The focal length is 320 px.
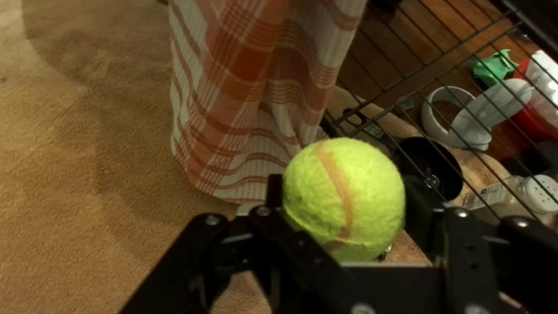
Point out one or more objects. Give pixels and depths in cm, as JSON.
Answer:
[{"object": "tennis ball", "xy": [349, 191], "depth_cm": 14.1}]

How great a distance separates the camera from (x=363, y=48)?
0.50 meters

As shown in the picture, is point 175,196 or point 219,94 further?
point 175,196

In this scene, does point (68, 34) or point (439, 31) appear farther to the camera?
point (439, 31)

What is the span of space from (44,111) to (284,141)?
0.32 m

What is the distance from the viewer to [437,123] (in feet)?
1.45

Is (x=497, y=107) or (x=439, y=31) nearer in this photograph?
(x=497, y=107)

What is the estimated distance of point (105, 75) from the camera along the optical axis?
0.43 m

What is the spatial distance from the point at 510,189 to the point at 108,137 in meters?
0.46

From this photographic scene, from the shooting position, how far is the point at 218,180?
31.1 cm

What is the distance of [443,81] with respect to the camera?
500mm

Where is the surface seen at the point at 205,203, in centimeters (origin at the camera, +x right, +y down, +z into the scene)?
(-9.0, 5.4, 38.0)

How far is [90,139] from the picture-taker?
39.1 cm

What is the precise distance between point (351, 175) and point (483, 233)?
0.05m

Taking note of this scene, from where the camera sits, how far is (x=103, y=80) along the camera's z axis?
42.5 cm

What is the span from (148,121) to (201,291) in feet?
1.18

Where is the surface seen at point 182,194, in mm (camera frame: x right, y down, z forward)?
(-118, 43, 380)

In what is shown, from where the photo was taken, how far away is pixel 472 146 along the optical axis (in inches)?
17.13
